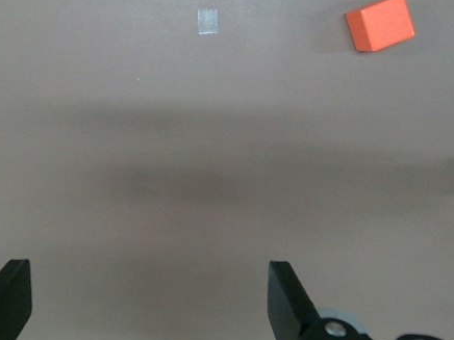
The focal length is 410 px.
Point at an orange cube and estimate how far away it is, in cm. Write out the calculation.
Pixel: (382, 24)
Endpoints: (373, 2), (387, 45)
Size in pixels = sqrt((387 - 373)^2 + (45 - 2)^2) = 45 px
Actual size ≈ 5.1 cm
Depth = focal length * actual size / size in pixels = 410 * 5.1 / 45 = 46.5 cm
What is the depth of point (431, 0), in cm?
48.4
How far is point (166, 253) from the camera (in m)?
0.56
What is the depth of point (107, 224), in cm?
55.4
